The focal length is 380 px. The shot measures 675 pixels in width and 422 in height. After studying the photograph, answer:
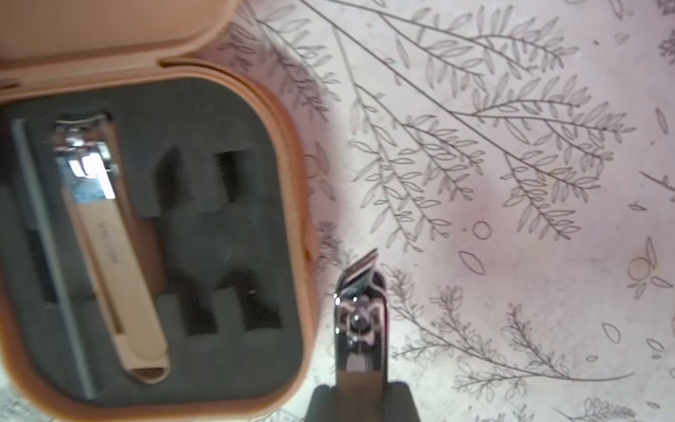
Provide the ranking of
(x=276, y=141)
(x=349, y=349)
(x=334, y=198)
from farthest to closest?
(x=334, y=198) > (x=276, y=141) > (x=349, y=349)

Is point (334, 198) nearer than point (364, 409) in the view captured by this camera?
No

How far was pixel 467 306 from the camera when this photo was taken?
0.448 feet

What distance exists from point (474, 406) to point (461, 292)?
44 millimetres

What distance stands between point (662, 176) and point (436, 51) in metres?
0.084

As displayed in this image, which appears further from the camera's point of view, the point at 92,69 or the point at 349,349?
the point at 92,69

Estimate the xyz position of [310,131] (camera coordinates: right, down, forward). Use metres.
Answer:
(-0.008, -0.025, 0.128)

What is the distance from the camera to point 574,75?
0.115m

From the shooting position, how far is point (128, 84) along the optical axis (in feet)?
0.370

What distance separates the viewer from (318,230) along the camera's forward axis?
13.6 cm

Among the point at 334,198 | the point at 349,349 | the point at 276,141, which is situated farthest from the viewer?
the point at 334,198

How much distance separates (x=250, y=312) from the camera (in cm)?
13.4

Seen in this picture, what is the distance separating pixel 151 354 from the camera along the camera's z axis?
0.138 meters

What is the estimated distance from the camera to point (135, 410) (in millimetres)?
143

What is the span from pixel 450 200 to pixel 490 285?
0.033 meters

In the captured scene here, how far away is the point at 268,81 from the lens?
4.92 inches

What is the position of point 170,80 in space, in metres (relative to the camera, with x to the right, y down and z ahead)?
(-0.048, -0.035, 0.112)

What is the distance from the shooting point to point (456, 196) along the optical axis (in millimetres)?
128

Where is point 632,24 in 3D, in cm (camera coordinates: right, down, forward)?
(9.1, -5.3, 11.0)

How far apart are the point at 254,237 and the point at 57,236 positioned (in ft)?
0.204

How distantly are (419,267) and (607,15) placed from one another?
95mm

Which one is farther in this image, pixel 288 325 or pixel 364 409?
pixel 288 325
